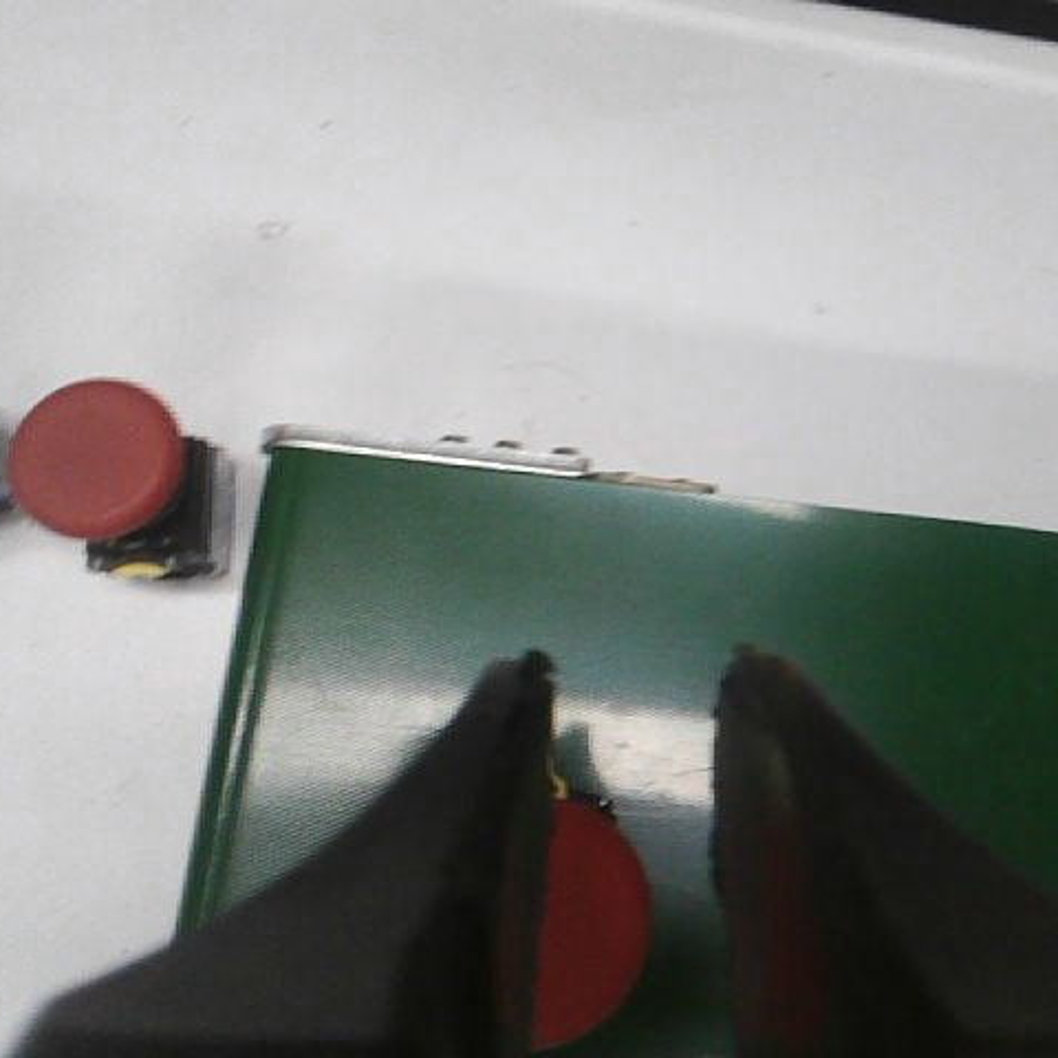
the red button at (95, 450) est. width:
3.9 cm
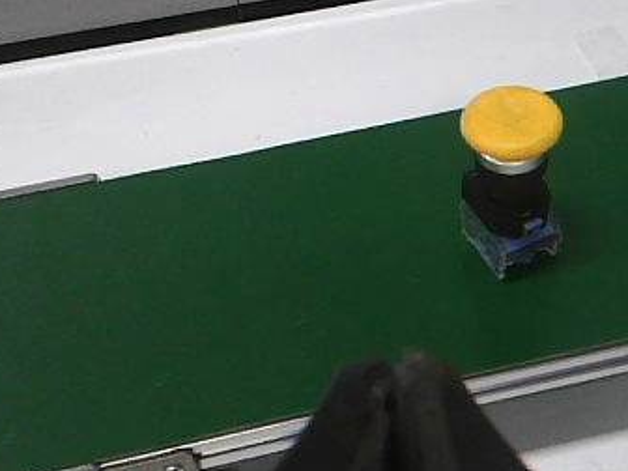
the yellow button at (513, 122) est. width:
3.6 cm
